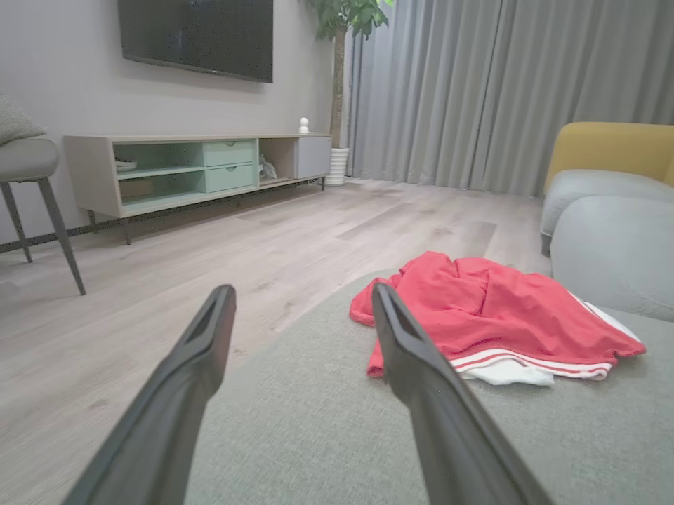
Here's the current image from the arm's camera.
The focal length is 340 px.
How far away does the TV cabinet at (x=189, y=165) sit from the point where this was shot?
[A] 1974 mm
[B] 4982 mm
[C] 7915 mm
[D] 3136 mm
[A]
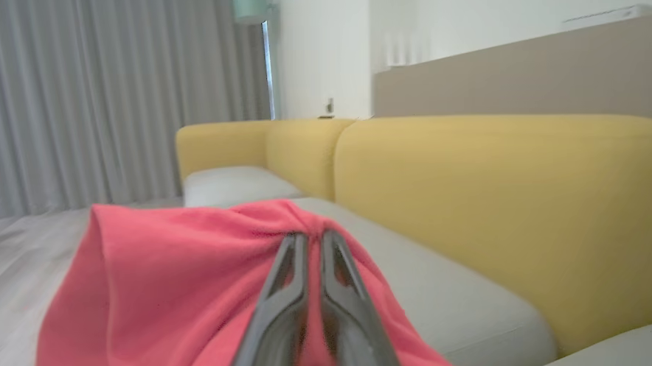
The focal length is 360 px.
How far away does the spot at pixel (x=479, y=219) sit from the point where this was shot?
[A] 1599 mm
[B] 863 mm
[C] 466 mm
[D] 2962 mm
[B]
